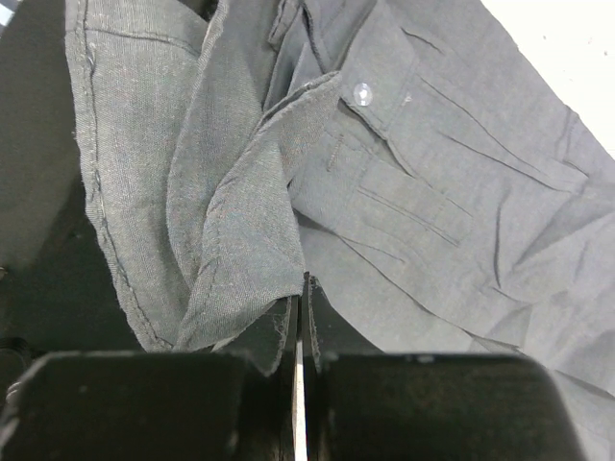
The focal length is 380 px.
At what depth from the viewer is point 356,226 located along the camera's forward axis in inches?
8.85

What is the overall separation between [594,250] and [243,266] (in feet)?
1.12

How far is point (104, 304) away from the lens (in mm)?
176

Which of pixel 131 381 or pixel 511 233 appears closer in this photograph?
pixel 131 381

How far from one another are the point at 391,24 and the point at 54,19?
0.16m

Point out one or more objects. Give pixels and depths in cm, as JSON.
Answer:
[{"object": "grey shirt", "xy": [231, 220], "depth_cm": 12.5}]

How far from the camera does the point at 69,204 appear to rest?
0.16m

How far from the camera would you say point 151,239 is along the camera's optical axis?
0.468 feet

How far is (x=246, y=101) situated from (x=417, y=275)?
0.16m

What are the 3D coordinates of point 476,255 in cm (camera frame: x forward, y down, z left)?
(27.5, 1.8, -12.5)

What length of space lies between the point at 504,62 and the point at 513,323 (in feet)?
0.66

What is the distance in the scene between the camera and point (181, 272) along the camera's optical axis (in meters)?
0.14

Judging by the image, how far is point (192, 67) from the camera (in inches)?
6.02

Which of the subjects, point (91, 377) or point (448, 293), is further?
point (448, 293)

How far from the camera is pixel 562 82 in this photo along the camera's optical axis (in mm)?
279

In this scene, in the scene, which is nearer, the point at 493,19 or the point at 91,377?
the point at 91,377

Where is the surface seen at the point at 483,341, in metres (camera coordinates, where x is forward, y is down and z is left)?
(0.300, 0.089, -0.143)

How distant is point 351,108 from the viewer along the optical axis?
0.654 ft
